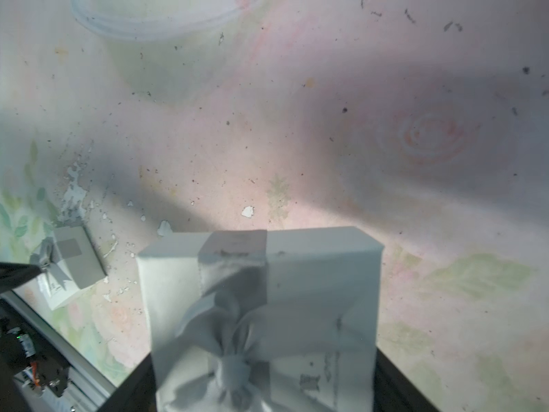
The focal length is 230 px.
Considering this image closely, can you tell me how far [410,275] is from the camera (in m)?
0.17

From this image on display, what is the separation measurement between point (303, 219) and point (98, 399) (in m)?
0.41

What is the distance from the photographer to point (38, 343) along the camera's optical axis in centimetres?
33.9

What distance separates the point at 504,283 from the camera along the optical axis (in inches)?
6.18

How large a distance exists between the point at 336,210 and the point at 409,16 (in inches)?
4.87

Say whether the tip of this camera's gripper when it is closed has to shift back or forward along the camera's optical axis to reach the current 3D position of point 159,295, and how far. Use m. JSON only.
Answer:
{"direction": "back", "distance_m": 0.030}

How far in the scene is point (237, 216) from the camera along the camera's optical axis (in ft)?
0.69

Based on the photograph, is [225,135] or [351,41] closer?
[351,41]

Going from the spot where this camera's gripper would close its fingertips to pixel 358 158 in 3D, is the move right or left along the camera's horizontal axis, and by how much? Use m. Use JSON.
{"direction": "right", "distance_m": 0.067}

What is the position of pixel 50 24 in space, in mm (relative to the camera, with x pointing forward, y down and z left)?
(260, -198, 264)

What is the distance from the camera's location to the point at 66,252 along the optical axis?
10.00 inches

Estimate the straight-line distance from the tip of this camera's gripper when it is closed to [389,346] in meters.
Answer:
0.14

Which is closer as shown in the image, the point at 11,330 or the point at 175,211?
the point at 175,211

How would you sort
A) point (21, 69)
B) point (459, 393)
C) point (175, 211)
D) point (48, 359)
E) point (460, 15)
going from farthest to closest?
point (48, 359), point (21, 69), point (175, 211), point (459, 393), point (460, 15)

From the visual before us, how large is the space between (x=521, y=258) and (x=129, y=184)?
33.3cm

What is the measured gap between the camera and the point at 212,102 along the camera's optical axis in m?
0.21

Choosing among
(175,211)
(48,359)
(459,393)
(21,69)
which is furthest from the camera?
(48,359)

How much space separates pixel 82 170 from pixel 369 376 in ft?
1.14

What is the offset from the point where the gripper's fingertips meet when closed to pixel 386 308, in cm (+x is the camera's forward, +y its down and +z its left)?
(8.7, 1.9, -9.0)

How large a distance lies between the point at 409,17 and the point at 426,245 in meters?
0.14

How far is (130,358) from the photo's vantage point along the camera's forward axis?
0.29 meters

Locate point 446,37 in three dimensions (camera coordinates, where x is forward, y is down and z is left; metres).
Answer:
(0.152, -0.095, -0.104)

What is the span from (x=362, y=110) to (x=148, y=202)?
0.22m

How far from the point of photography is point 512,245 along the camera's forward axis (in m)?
0.15

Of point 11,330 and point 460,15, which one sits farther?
point 11,330

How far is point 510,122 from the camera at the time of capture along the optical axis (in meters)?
0.15

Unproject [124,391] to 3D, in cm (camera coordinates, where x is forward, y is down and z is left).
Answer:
(6.3, 5.0, 4.4)
